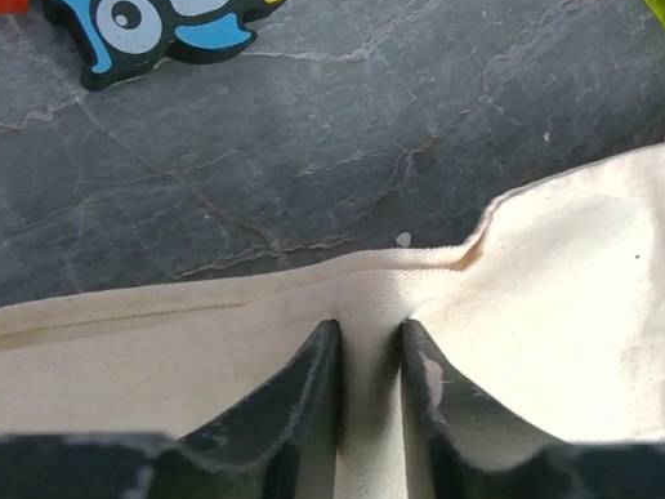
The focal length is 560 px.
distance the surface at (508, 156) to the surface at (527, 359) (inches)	4
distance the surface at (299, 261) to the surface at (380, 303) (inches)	3
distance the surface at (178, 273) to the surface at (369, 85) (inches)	4
